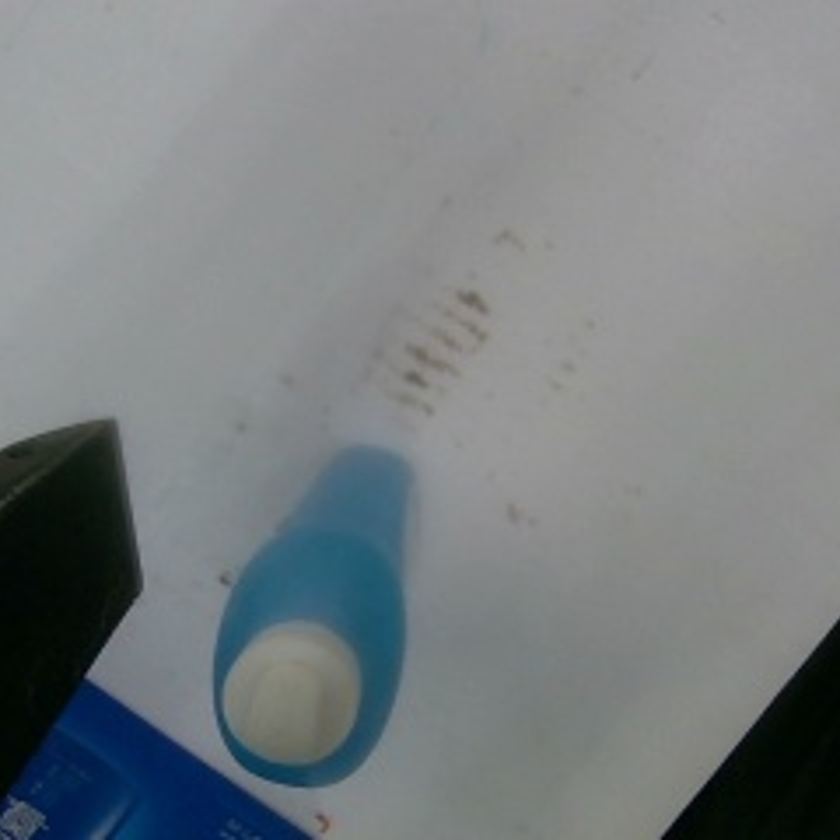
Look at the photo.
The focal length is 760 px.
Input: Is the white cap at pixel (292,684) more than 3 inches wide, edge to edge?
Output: no
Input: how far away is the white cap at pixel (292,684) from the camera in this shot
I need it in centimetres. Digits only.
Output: 17.8
